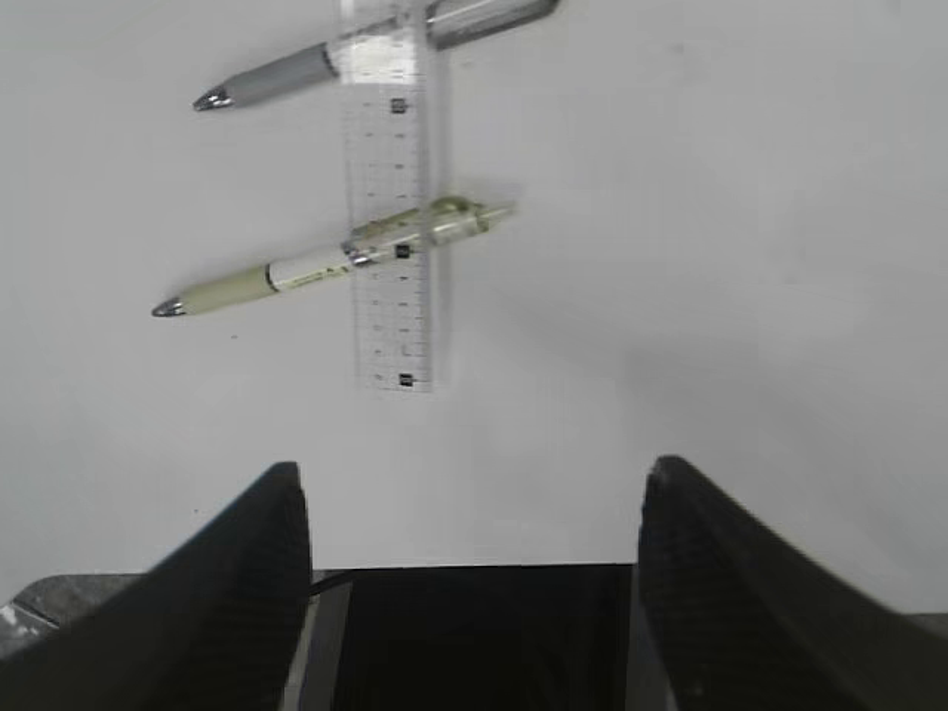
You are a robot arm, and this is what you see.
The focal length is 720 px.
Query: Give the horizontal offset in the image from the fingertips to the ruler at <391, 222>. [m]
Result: 0.025 meters to the left, more or less.
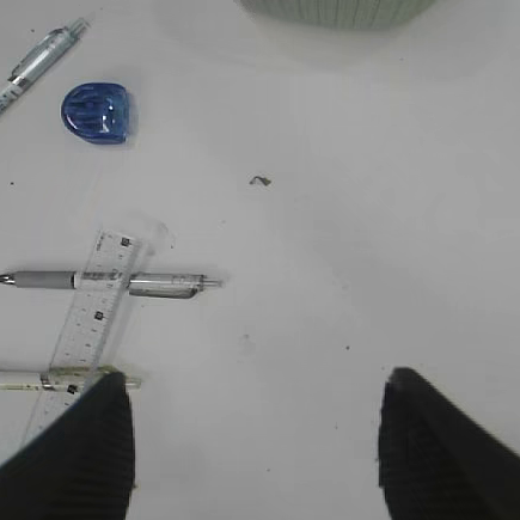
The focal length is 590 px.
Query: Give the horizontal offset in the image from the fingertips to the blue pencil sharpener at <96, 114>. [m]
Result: 0.094 meters to the left, more or less.
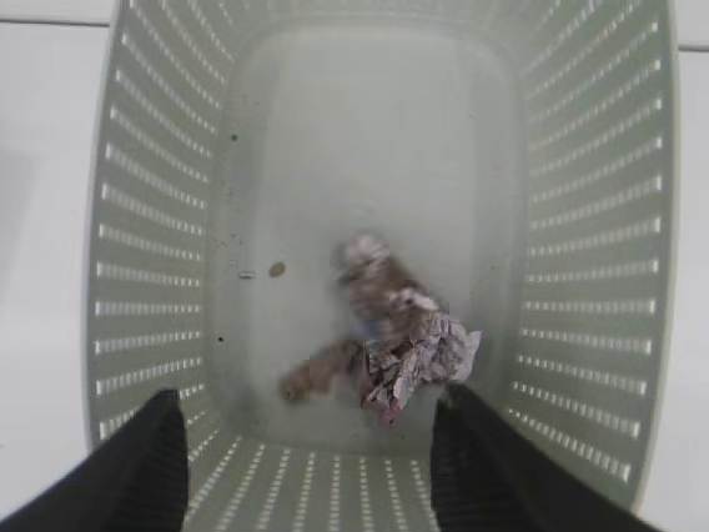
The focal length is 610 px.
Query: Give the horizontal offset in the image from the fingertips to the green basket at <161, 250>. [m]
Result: 0.049 meters to the left, more or less.
